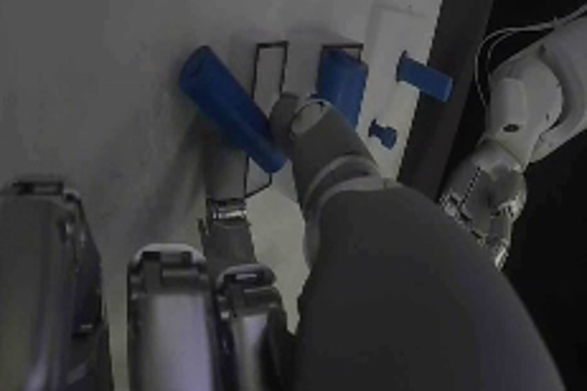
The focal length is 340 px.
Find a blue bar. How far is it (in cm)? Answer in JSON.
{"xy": [204, 77], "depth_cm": 10.9}
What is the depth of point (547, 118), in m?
0.333
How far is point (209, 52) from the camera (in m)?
0.113
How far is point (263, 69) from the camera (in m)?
0.132
